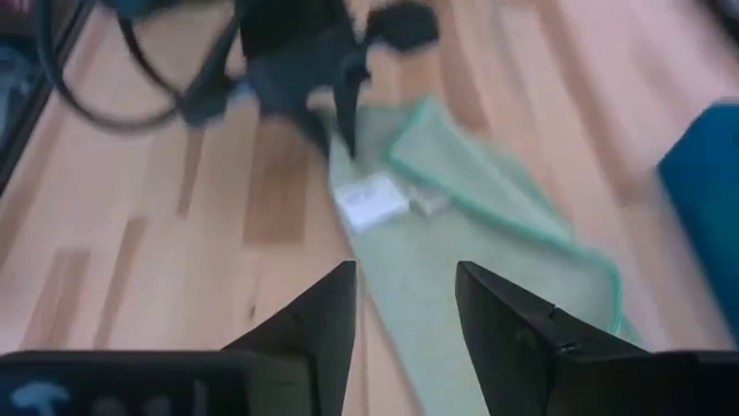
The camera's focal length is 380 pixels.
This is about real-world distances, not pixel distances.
the spot at pixel [82, 133] distance from the spot at pixel [572, 151] - 17 in
the spot at pixel [621, 157] observed depth - 14 in
the spot at pixel [97, 261] / the spot at pixel [360, 310] distance - 8 in
